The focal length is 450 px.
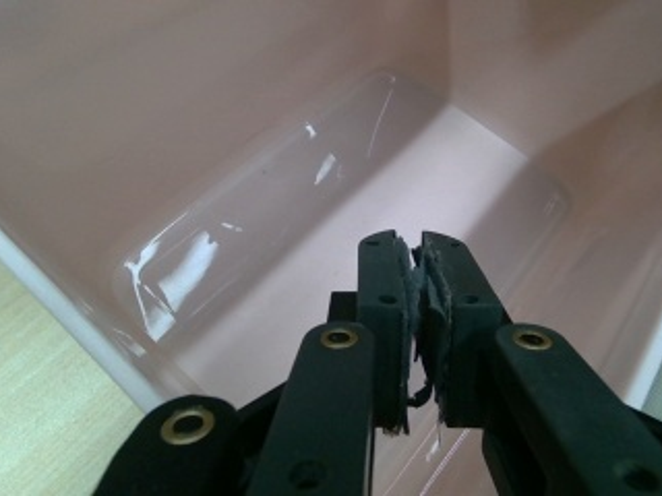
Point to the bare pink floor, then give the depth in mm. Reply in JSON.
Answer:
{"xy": [367, 207], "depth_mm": 227}

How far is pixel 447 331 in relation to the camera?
0.079 meters

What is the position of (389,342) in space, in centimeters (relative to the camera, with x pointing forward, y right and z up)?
(8.0, 1.1, -1.7)

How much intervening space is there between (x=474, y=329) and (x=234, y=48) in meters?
0.156

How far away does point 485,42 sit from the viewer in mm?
223

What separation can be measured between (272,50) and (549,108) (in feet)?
0.457

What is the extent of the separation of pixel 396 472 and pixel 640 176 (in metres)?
0.172

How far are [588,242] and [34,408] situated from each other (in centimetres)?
26.1

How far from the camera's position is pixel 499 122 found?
248 millimetres

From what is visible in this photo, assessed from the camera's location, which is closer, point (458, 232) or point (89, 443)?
point (89, 443)

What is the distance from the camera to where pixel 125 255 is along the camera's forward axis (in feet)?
0.673

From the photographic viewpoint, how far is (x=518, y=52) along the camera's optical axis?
0.699 feet

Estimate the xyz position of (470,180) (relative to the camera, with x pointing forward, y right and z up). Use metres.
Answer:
(0.239, 0.076, 0.037)

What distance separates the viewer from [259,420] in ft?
0.220

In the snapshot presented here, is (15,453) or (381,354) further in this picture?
(15,453)

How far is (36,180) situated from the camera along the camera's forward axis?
6.11 inches

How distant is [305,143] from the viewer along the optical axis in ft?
0.793

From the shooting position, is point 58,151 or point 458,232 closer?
point 58,151
